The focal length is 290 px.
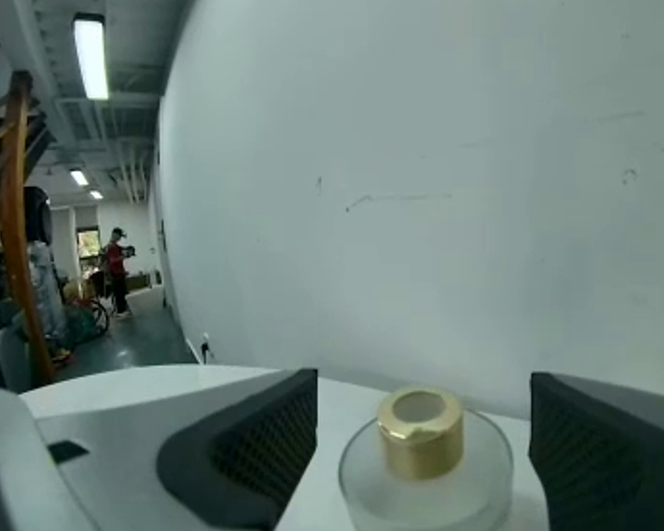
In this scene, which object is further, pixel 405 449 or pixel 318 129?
pixel 318 129

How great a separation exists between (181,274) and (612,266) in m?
2.100

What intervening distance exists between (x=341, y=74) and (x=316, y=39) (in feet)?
0.303

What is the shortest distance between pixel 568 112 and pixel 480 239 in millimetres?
109

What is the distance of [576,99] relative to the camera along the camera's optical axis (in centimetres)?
11.5

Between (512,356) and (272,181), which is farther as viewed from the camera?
(272,181)

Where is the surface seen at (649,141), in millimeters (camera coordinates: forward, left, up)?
(87, -168, 65)

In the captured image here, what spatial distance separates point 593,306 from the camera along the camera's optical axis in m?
0.135

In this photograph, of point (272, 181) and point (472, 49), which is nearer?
point (472, 49)

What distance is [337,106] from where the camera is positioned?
1.004 feet

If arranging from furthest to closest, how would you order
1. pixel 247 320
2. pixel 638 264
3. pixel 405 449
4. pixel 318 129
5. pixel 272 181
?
pixel 247 320, pixel 272 181, pixel 318 129, pixel 638 264, pixel 405 449

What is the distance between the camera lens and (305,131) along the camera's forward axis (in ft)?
1.224

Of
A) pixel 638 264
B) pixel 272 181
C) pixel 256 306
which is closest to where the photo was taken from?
pixel 638 264

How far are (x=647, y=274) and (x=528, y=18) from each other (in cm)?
18.8

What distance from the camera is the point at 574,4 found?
0.311 ft

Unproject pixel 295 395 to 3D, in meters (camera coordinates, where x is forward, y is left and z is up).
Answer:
(0.087, 0.012, -0.039)

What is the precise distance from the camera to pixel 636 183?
10.0 centimetres

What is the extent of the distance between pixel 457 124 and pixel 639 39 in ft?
0.457

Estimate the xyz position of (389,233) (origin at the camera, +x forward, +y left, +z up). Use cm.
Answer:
(27.3, -5.4, 3.0)

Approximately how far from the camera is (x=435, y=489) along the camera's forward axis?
81mm

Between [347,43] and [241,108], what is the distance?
374mm

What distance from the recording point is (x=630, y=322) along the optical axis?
11.6cm

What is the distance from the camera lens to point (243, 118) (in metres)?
0.571
